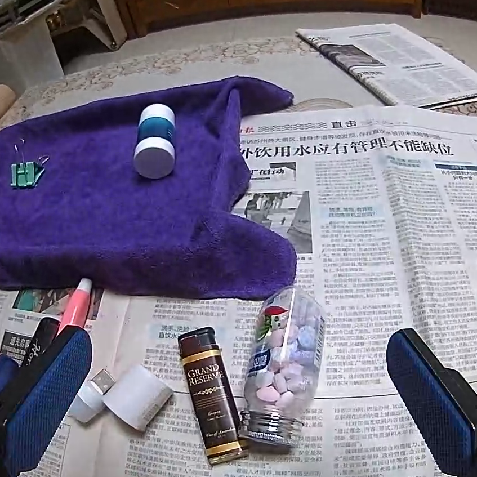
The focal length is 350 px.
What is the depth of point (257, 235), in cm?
21.6
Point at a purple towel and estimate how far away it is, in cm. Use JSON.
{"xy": [97, 211], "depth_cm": 28.5}
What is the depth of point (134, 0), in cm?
169.4
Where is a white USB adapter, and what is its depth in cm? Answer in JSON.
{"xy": [86, 400], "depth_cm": 16.7}
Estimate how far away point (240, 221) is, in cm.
21.3
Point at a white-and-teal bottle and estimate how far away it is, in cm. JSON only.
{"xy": [155, 148], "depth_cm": 27.5}
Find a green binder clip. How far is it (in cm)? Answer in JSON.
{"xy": [26, 173], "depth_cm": 32.7}
